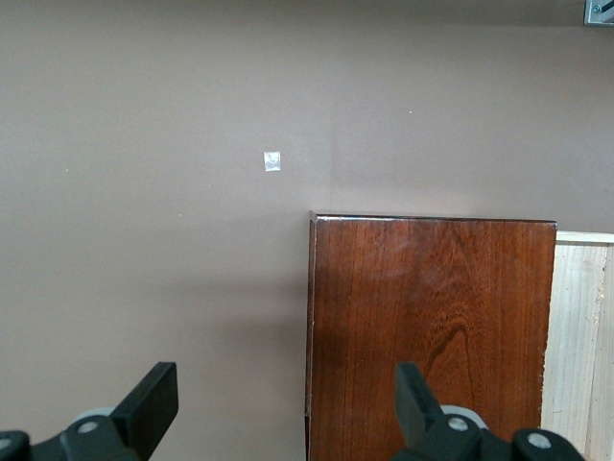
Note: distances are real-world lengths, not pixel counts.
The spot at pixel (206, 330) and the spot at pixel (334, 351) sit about 27.9 cm from each other.
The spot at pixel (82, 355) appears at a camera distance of 58.7 cm.
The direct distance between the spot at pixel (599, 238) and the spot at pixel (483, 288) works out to 17.8 cm.
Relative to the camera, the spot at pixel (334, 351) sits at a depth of 38.9 cm.
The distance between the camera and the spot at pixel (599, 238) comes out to 44.0 cm.
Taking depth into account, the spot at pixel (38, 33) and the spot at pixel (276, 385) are 64.7 cm apart.
